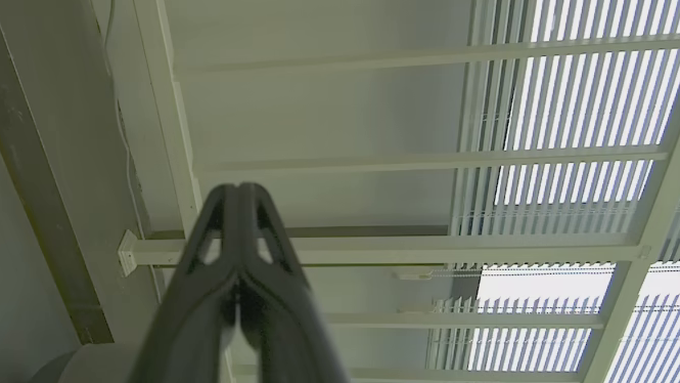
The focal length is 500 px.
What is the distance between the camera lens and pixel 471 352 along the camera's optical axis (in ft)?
4.079

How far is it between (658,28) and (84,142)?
0.968 metres

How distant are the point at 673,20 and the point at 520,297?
22.80 inches

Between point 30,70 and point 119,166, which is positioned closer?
point 30,70

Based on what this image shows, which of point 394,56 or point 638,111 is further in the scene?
point 638,111

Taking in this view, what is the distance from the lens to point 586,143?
3.196 ft

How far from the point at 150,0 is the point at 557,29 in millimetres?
659

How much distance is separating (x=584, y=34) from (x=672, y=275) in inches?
25.04

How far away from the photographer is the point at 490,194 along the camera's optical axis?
1063mm

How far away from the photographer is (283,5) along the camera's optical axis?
2.911 ft

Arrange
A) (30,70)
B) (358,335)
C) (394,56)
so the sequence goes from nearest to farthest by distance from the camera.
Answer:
(30,70), (394,56), (358,335)

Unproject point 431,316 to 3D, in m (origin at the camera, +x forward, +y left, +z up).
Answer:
(1.157, -0.185, -0.267)

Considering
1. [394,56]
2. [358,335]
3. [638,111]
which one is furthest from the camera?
[358,335]

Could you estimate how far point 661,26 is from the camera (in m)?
0.913

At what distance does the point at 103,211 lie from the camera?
0.885 meters

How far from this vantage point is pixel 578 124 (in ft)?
3.152

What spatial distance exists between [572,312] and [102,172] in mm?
1016

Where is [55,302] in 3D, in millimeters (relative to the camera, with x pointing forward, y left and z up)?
(815, 502, -203)

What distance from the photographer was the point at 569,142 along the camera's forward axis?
97.3 cm

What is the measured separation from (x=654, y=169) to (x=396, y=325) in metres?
0.545

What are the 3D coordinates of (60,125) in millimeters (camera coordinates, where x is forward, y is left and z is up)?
(728, 444, 106)

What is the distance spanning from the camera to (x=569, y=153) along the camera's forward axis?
3.071 feet

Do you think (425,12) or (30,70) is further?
(425,12)
